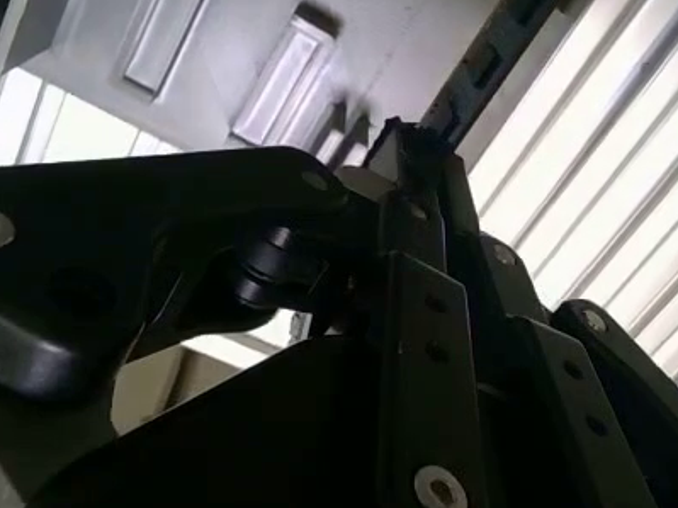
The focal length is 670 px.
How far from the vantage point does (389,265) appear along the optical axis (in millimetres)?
96

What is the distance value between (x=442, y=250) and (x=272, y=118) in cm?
15.5

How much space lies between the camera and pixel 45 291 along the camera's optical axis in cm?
7.2

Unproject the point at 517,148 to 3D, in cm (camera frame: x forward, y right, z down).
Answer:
(26.9, 7.3, -4.3)

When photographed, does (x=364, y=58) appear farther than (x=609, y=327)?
Yes

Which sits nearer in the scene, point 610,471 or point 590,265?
point 610,471

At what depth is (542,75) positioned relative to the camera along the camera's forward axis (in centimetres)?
25.1

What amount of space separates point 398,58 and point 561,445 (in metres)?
0.192

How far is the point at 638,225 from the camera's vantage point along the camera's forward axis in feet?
0.936

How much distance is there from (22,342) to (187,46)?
19.8 centimetres

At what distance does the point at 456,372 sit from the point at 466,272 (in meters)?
0.042

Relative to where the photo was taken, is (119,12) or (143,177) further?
(119,12)

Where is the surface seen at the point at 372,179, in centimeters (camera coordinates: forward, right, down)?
(13.2, 0.7, -1.5)

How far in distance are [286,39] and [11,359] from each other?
18.8 cm

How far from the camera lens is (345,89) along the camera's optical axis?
25.1 centimetres

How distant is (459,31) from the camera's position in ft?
0.779

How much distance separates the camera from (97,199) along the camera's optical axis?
0.282ft

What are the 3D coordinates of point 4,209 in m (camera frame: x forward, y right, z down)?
(0.078, -0.037, -0.005)

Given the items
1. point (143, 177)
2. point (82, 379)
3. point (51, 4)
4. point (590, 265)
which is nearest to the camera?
point (82, 379)

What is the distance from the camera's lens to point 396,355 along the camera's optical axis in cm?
7.9

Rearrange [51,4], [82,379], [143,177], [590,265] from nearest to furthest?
[82,379], [143,177], [51,4], [590,265]

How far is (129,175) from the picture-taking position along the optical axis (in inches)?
3.61
